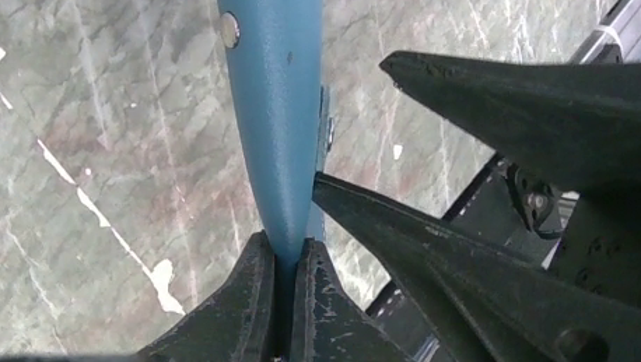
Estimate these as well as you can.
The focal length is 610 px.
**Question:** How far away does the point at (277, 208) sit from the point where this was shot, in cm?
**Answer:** 12 cm

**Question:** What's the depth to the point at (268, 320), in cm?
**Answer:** 9 cm

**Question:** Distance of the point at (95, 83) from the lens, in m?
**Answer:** 0.27 m

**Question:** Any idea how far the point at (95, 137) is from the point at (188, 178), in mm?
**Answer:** 51 mm

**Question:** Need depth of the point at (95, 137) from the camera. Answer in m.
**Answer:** 0.27 m

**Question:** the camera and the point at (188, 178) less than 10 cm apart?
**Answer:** No

